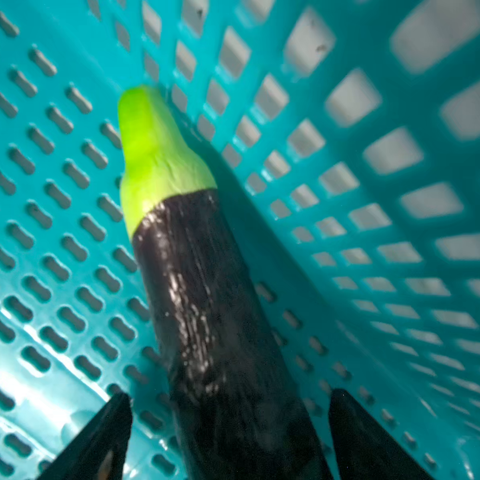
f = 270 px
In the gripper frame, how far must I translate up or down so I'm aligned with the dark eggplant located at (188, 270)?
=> 2.0 inches up
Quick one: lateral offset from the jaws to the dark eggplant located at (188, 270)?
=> 0.3 inches left
